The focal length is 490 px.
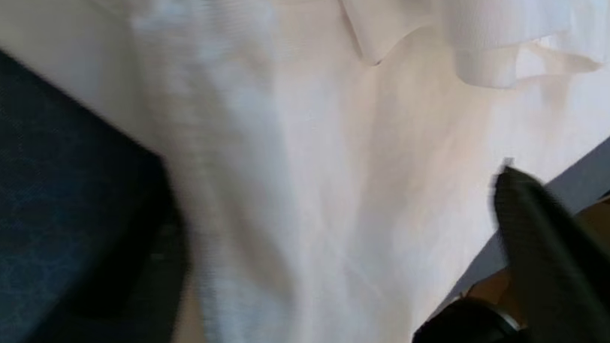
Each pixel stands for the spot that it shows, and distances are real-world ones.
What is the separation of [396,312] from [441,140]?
0.192 feet

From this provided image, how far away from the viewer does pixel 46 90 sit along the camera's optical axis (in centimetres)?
10.0

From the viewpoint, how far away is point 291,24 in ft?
0.401

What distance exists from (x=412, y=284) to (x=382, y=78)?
0.067 m

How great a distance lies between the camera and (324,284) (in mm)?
138

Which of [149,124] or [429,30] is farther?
[429,30]

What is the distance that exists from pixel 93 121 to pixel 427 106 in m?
0.097

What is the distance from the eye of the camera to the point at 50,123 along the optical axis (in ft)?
0.333

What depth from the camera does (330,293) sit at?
0.140m

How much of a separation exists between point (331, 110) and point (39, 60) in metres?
0.070

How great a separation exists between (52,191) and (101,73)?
2.8cm

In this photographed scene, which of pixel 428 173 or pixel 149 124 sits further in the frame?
pixel 428 173

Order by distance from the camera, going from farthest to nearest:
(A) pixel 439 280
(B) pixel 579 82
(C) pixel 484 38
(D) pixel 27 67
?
1. (B) pixel 579 82
2. (A) pixel 439 280
3. (C) pixel 484 38
4. (D) pixel 27 67

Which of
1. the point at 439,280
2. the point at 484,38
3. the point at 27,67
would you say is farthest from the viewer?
the point at 439,280

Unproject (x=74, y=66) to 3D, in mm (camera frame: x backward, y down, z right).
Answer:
(-97, -21, -45)

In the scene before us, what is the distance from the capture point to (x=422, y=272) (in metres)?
0.162

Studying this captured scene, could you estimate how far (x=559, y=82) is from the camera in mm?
209

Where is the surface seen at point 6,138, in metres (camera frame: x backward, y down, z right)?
(-0.098, -0.007, -0.059)

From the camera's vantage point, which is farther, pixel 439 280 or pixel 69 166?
pixel 439 280

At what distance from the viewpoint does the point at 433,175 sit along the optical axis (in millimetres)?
163

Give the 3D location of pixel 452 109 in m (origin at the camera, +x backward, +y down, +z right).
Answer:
(-0.163, -0.021, 0.049)

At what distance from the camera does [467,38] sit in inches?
5.06

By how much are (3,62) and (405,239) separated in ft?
0.387
